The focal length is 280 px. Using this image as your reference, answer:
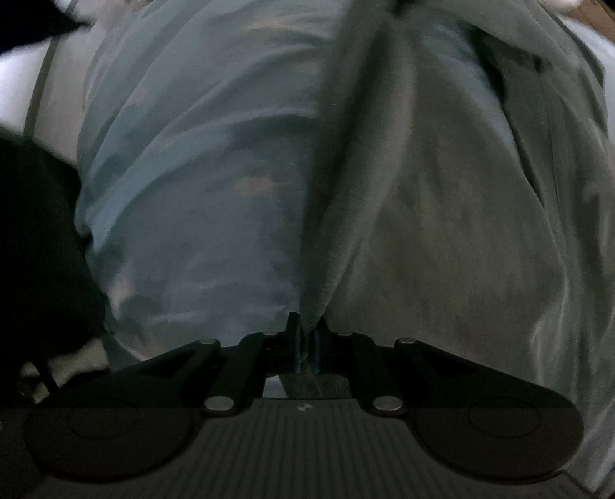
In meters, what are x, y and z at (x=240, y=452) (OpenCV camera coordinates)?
(-0.012, 0.038, 0.042)

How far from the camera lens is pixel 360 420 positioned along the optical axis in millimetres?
51

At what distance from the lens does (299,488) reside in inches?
1.36

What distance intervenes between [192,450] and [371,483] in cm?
3.3

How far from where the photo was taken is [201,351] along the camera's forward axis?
7.9cm

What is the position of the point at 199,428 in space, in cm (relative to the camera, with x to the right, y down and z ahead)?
(-2.1, 3.7, 4.7)

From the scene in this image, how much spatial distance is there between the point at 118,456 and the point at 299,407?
40mm

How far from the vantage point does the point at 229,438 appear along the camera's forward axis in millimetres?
46

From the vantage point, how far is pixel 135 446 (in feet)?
0.123

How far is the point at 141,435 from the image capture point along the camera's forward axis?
40 millimetres

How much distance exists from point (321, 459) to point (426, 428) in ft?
0.072

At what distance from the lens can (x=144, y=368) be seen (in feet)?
0.216

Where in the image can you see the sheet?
(200, 173)

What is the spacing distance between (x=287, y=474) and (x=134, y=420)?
33 mm

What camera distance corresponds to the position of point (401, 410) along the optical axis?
0.170 feet
